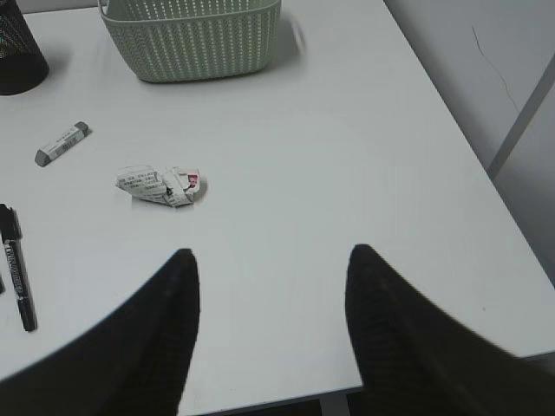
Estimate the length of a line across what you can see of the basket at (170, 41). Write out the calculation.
Real size ~ 18.6 cm
Edge pixels: (114, 41), (275, 41)
Size in pixels = 275 - 114 = 161 px
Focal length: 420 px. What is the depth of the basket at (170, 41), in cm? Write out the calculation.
Distance from the camera = focal length * real size / size in pixels = 420 * 18.6 / 161 = 48.5 cm
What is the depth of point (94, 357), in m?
0.069
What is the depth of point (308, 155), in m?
0.455
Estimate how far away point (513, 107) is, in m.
0.425
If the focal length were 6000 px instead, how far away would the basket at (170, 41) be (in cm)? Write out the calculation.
Distance from the camera = focal length * real size / size in pixels = 6000 * 18.6 / 161 = 693.2 cm
